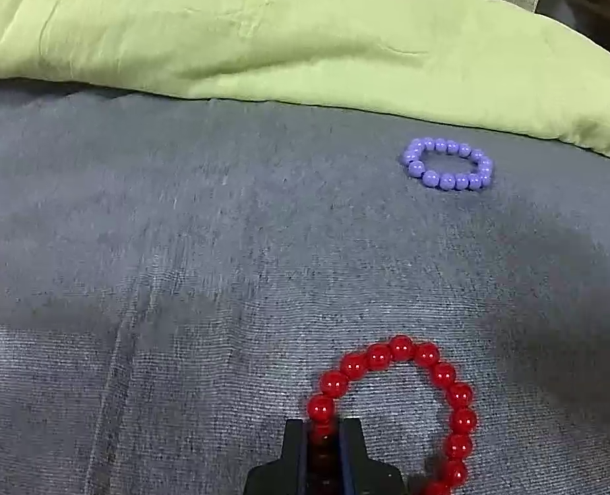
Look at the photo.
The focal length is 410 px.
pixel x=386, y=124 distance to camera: 27.8 cm
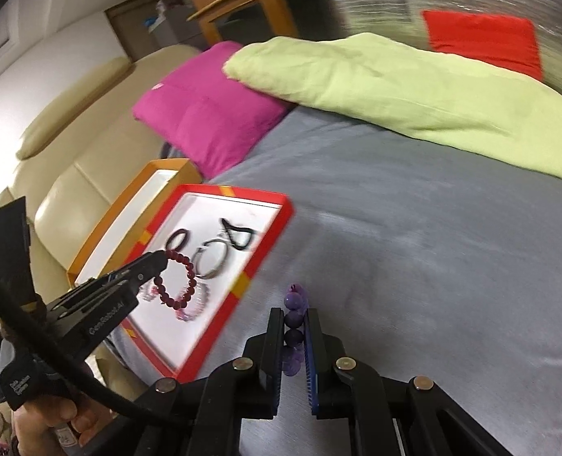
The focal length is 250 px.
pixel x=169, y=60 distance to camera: 75.6 cm
